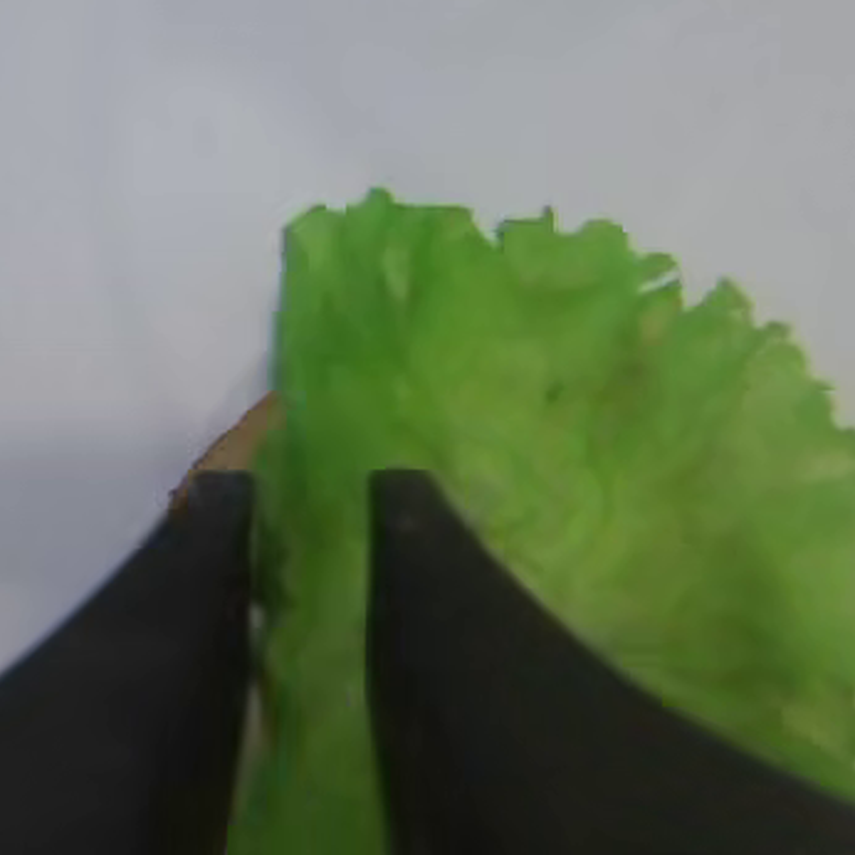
Say how far the tool tip is from the lettuce at (604, 475). In inches, please. Leave out the unit.
2.2

